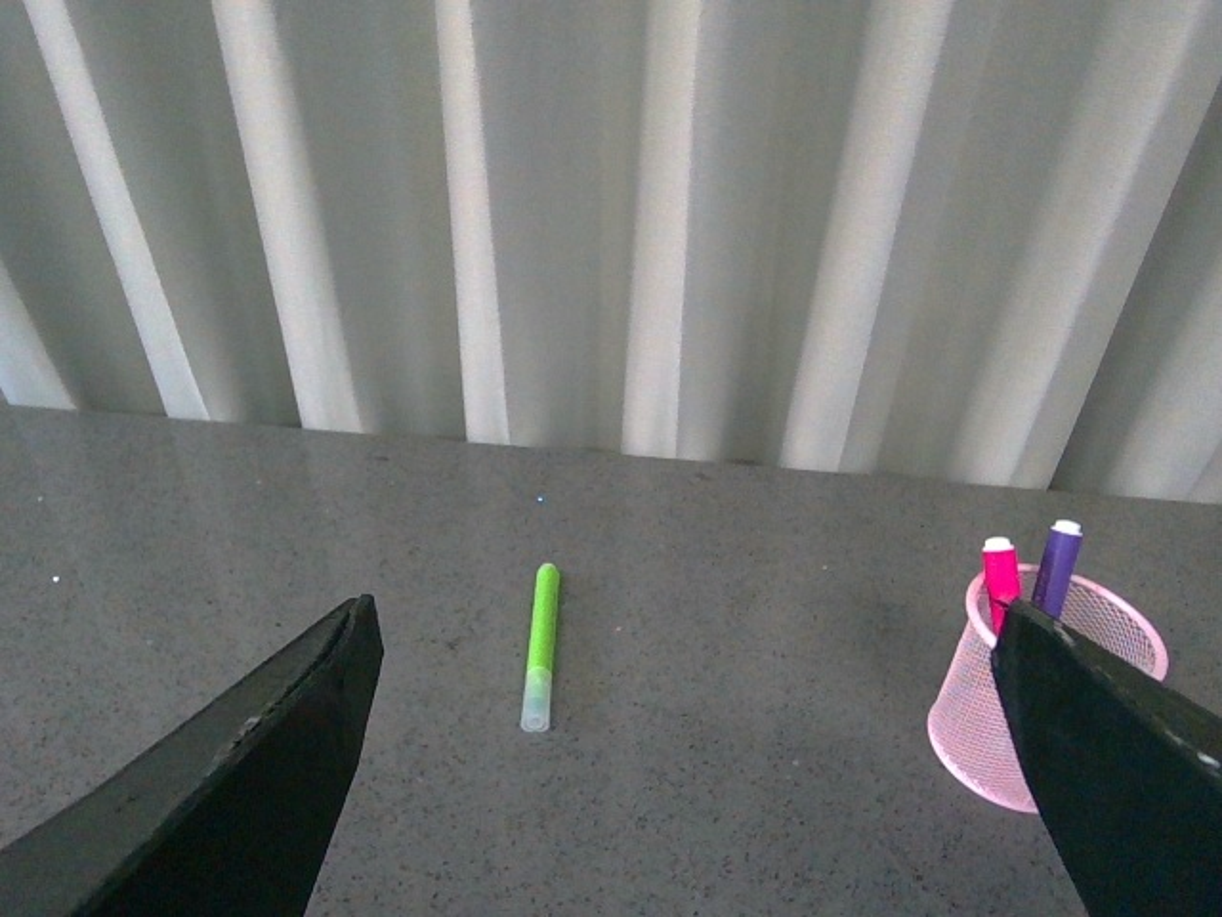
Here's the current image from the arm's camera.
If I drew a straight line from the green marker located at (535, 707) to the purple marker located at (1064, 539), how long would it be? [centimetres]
29.2 centimeters
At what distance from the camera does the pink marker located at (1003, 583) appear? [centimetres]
35.6 centimeters
